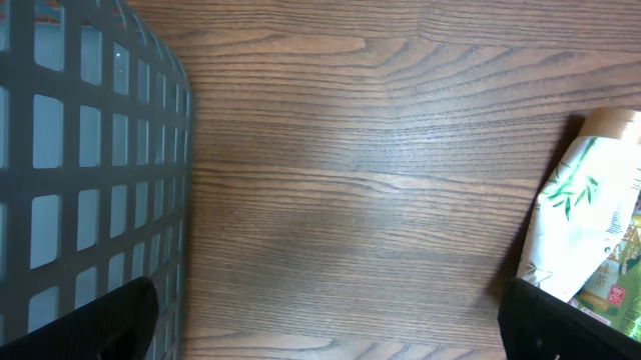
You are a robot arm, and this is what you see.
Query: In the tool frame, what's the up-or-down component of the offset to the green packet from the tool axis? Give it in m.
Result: down by 0.13 m
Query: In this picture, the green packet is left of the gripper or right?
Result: right
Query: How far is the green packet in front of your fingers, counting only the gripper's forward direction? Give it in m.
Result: 0.13 m
